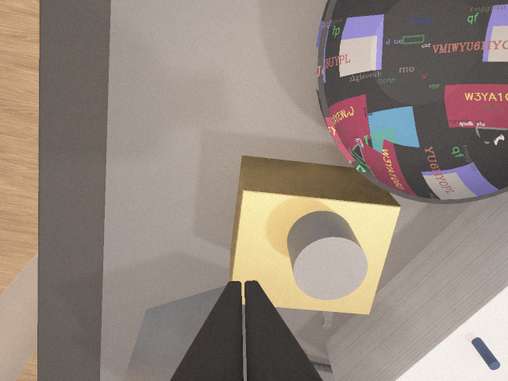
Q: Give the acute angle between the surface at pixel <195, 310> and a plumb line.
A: About 0 deg
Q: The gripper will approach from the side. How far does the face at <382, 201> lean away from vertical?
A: About 1 deg
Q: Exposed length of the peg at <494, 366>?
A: About 1.7 centimeters
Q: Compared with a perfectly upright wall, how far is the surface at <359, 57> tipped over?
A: About 57 deg
